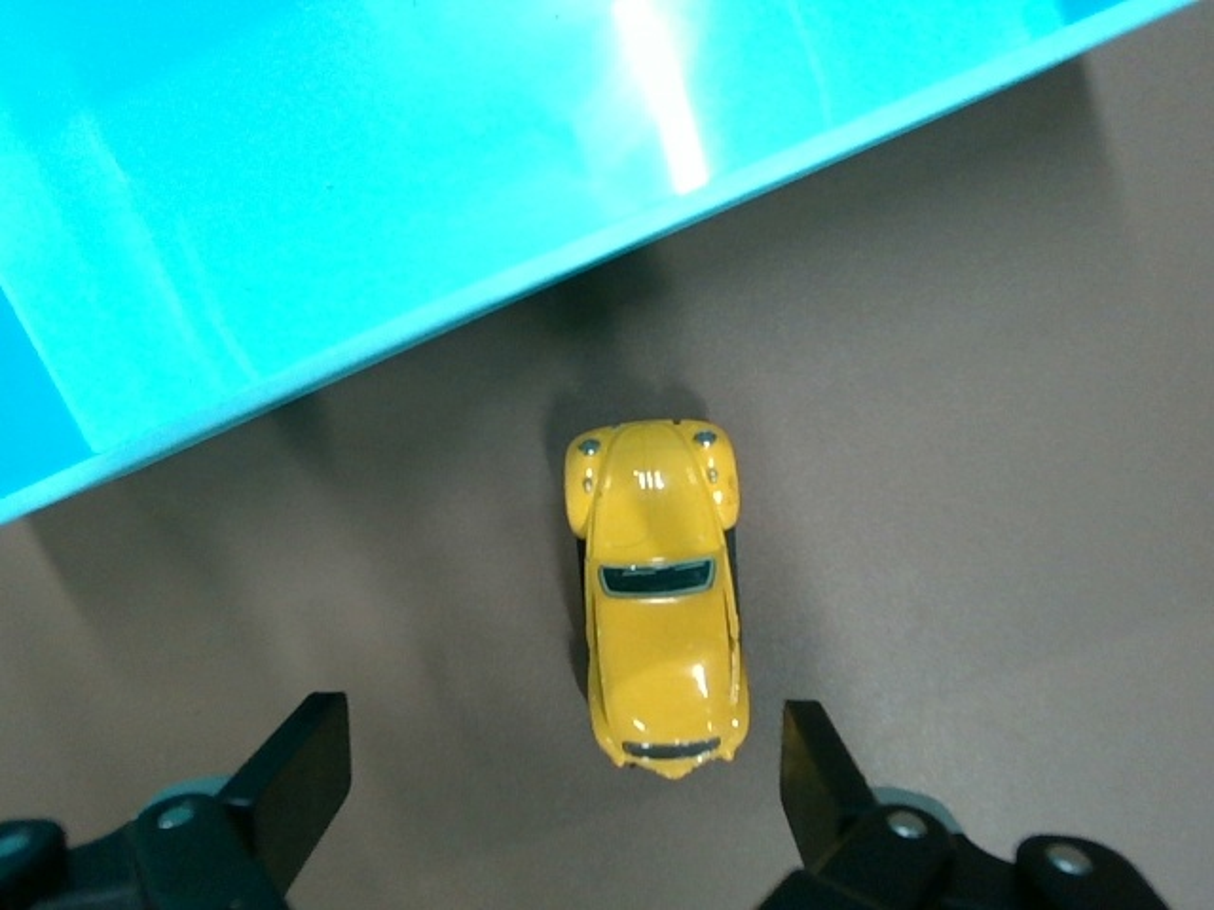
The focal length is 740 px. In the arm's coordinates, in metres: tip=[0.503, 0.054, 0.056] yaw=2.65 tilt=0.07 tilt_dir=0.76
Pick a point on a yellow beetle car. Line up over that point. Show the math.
Yellow beetle car: at (651, 488)
Where the gripper would land: (584, 630)
Offset right in the image ≈ 0.021 m
Offset up in the image ≈ 0.050 m
Image right, in the arm's axes = (cos(yaw), sin(yaw)) = (cos(2.65), sin(2.65)) = (-0.882, 0.472)
Image up, in the arm's axes = (-sin(yaw), cos(yaw)) = (-0.472, -0.882)
Move = offset right × image right + offset up × image up = 0.021 × (-0.882, 0.472) + 0.050 × (-0.472, -0.882) = (-0.042, -0.034) m
New position = tip + move = (0.503, 0.054) + (-0.042, -0.034) = (0.461, 0.020) m
Length of the move = √((-0.042)² + (-0.034)²) = 0.054 m
Already lined up (within 0.02 m)? 0.054 ≥ 0.02, so no
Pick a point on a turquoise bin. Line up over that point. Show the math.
Turquoise bin: at (268, 194)
Where the gripper would land: (584, 630)
Offset right in the image ≈ -0.085 m
Offset up in the image ≈ 0.133 m
Image right, in the arm's axes = (cos(yaw), sin(yaw)) = (cos(2.65), sin(2.65)) = (-0.882, 0.472)
Image up, in the arm's axes = (-sin(yaw), cos(yaw)) = (-0.472, -0.882)
Move = offset right × image right + offset up × image up = -0.085 × (-0.882, 0.472) + 0.133 × (-0.472, -0.882) = (0.012, -0.157) m
New position = tip + move = (0.503, 0.054) + (0.012, -0.157) = (0.515, -0.103) m
Length of the move = √(0.012² + (-0.157)²) = 0.157 m
Already lined up (within 0.02 m)? 0.157 ≥ 0.02, so no
